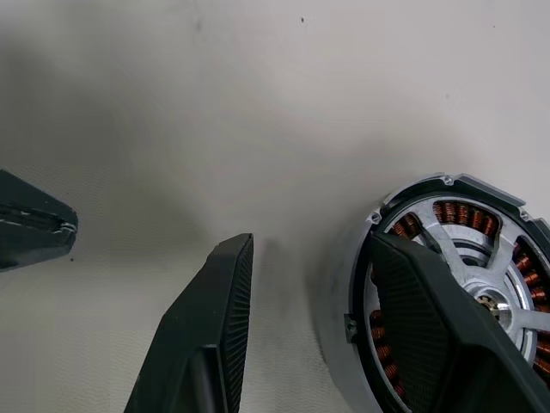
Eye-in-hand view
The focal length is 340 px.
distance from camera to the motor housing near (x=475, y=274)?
Somewhere near 104 millimetres.
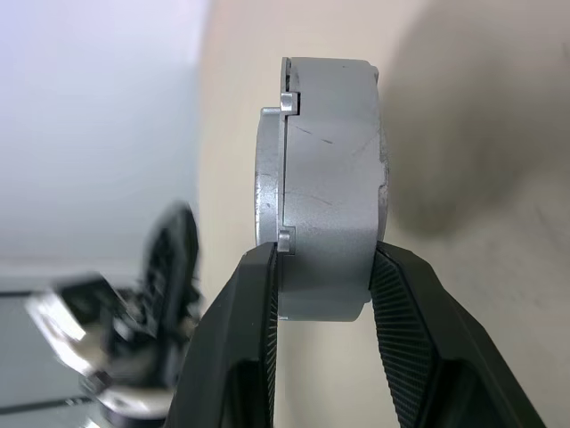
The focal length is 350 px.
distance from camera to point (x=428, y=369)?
Somewhere near 61 millimetres.
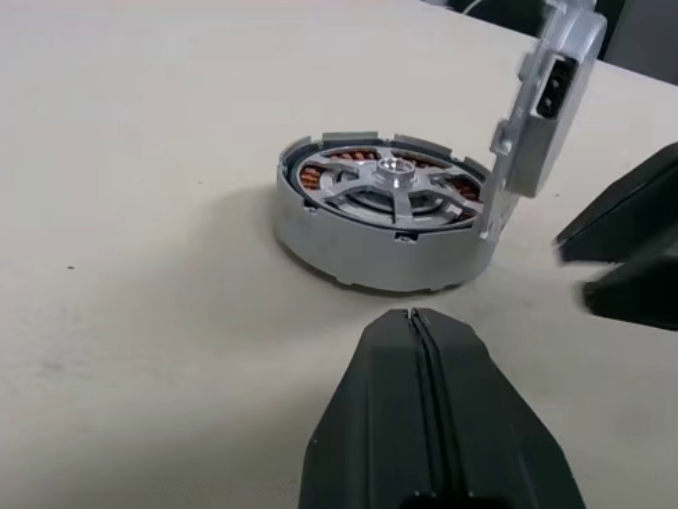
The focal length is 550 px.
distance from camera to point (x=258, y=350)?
Somewhere near 162 millimetres.
